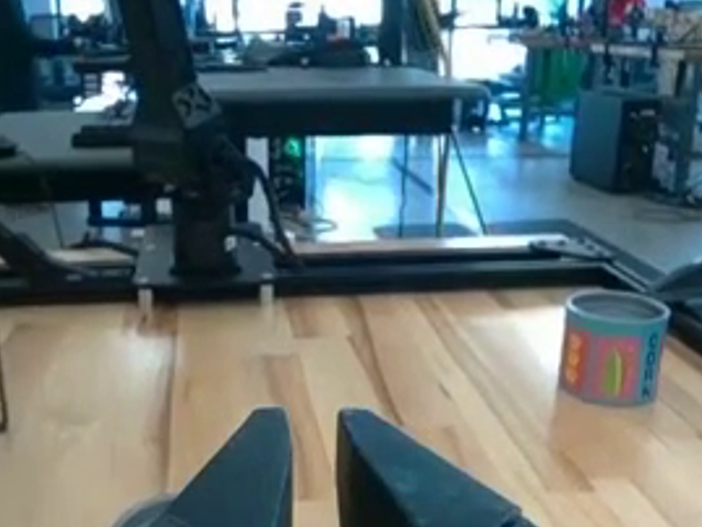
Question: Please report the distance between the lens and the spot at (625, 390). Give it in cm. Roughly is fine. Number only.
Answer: 57

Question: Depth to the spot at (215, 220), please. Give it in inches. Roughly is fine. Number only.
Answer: 30

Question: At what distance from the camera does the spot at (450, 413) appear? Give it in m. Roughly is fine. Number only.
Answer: 0.55

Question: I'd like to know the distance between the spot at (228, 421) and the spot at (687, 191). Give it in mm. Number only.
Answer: 4872

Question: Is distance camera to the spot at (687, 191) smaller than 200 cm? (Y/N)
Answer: N

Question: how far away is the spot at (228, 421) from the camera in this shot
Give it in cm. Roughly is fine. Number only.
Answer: 53

